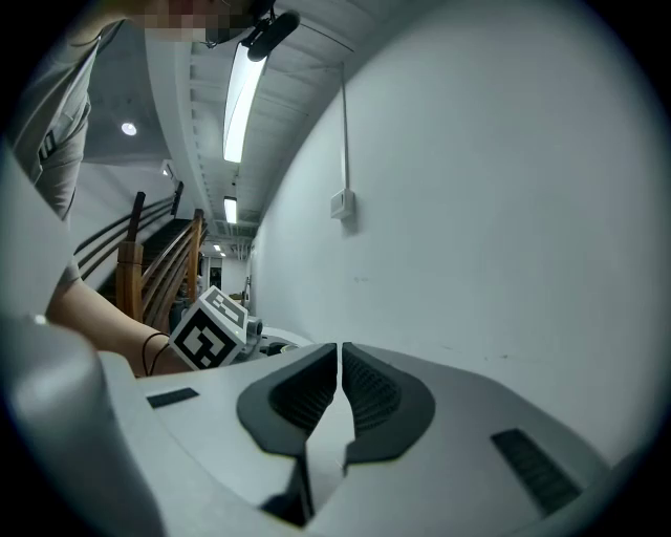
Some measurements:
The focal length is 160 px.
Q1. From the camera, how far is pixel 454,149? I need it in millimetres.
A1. approximately 236 millimetres

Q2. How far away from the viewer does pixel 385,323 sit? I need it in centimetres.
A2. approximately 38.8 centimetres

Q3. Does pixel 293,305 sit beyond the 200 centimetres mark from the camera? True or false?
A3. false

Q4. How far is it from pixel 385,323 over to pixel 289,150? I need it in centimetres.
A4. approximately 187.4 centimetres

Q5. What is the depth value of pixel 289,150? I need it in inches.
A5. approximately 57.0 inches

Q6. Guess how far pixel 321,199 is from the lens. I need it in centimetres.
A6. approximately 72.5 centimetres

